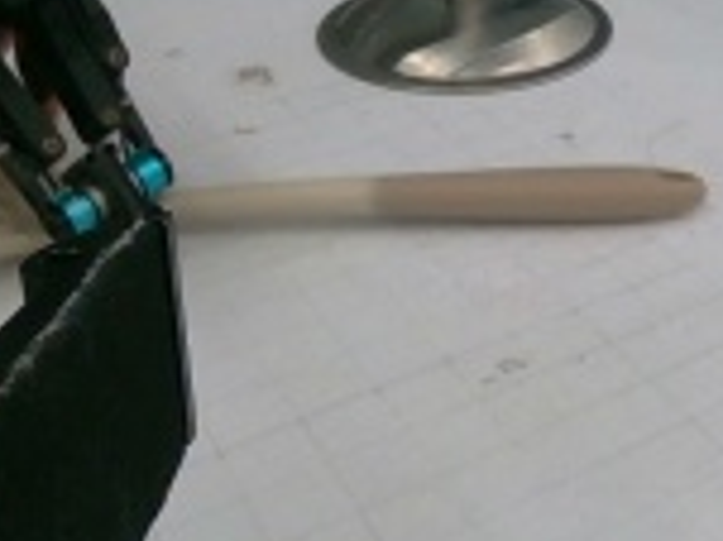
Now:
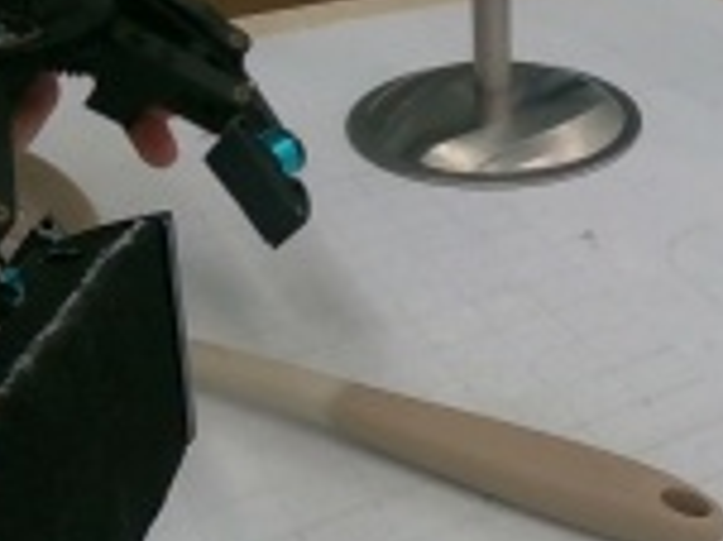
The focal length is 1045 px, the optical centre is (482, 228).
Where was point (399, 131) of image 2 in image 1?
[370, 42]
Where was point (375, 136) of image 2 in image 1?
[347, 47]
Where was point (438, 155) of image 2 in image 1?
[411, 64]
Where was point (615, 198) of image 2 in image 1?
[590, 100]
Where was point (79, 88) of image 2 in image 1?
hidden
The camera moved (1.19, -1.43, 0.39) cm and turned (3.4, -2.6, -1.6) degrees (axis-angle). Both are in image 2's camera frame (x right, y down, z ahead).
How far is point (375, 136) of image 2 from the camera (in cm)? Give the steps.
In image 1: (347, 47)
Lens distortion: small
With the camera's turn undone = (347, 47) rotated by (-3.4, 2.6, 1.6) degrees = (400, 108)
Parallax in y = 108 - 136 = -28 px
Pixels from centre = 108 - 228 = -120 px
Depth = (focal length * move down - pixels from centre * move ahead) / parallax = (1045 * (-1.43) - (-120) * 0.39) / (-28) = (-1494.35 - (-46.8)) / (-28) = -1447.55 / (-28) = 51.7 cm
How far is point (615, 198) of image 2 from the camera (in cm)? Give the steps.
In image 1: (590, 100)
Lens distortion: small
With the camera's turn undone = (590, 100) rotated by (-3.4, 2.6, 1.6) degrees = (640, 166)
Parallax in y = 166 - 198 = -32 px
Pixels from centre = 166 - 228 = -62 px
Depth = (focal length * move down - pixels from centre * move ahead) / parallax = (1045 * (-1.43) - (-62) * 0.39) / (-32) = (-1494.35 - (-24.18)) / (-32) = -1470.17 / (-32) = 45.9 cm
